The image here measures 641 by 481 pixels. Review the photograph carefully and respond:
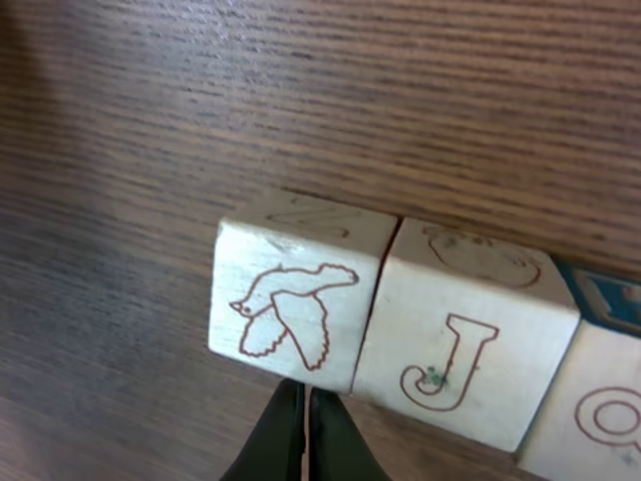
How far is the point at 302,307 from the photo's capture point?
78mm

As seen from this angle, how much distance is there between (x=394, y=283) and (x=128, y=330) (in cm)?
9.9

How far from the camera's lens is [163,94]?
0.106m

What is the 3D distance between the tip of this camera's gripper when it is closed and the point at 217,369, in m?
0.044

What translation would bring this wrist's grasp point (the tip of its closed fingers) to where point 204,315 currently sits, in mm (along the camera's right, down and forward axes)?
(-30, -13, 29)

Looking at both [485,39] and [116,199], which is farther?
[116,199]

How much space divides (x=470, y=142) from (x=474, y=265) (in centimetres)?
2.9

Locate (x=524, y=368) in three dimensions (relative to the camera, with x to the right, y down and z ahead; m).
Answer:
(0.032, 0.020, 0.070)

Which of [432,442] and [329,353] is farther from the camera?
[432,442]

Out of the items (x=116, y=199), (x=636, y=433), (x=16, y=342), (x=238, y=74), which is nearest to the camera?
(x=636, y=433)

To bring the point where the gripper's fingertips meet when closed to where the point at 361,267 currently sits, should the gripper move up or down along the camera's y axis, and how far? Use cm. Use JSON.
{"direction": "up", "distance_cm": 3.0}

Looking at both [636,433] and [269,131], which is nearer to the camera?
[636,433]

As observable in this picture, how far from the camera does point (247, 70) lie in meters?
0.098

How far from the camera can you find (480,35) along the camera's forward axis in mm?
83

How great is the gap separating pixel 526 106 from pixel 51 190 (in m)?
0.128

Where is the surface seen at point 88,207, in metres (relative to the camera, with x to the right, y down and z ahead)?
(-0.068, -0.010, 0.124)

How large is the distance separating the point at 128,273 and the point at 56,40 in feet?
0.215

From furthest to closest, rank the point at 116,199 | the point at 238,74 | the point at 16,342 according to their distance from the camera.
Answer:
the point at 16,342 > the point at 116,199 > the point at 238,74

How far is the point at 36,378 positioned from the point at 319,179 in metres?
0.137

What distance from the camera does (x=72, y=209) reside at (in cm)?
12.6

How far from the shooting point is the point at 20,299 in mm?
146

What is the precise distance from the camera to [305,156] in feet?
0.331

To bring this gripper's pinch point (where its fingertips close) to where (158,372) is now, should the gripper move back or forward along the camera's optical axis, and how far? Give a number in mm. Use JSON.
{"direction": "forward", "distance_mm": 42}

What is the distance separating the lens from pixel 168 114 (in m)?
0.107

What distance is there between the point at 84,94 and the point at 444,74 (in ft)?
0.300

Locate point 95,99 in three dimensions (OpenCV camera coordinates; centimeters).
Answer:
(-6.0, -3.7, 11.2)

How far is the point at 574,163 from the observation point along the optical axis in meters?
0.086
